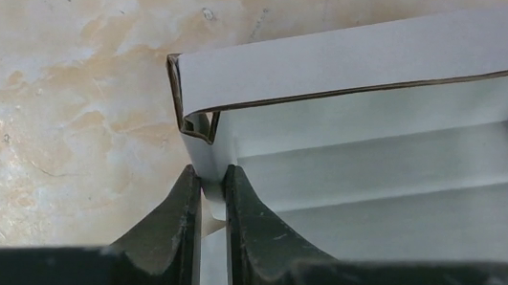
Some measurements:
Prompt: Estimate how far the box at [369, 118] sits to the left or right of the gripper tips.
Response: Probably 2.3 inches right.

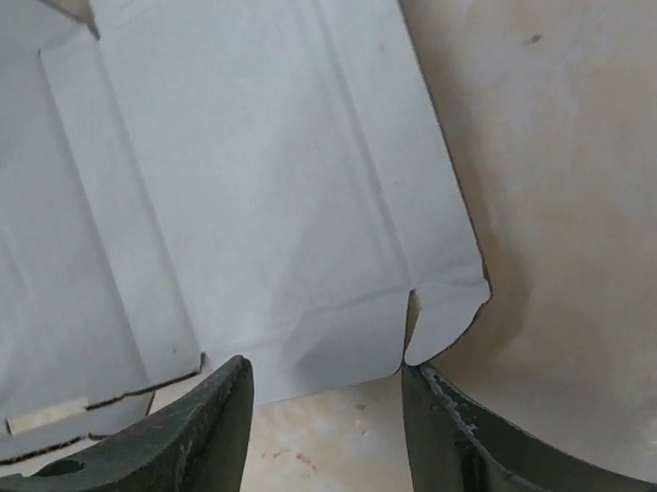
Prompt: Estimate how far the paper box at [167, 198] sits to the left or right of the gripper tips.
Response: Probably 2.1 inches left.

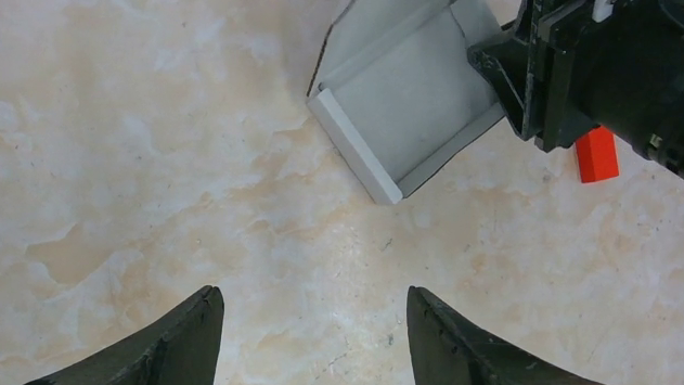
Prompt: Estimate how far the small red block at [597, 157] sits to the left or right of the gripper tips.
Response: Probably 8.3 inches right.

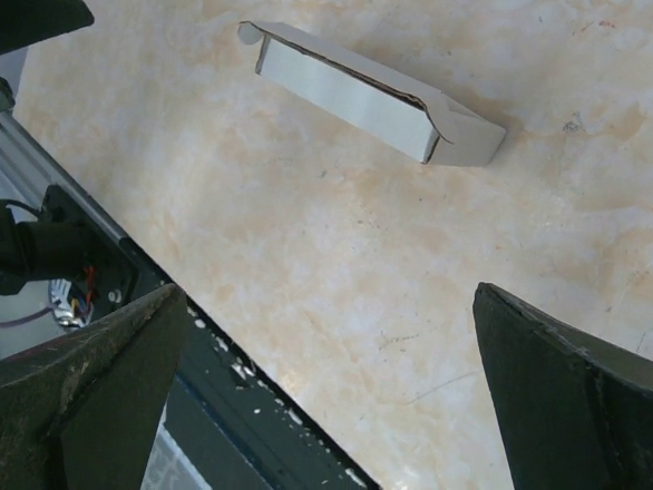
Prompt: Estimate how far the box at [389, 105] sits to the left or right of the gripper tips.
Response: Probably 1.1 inches right.

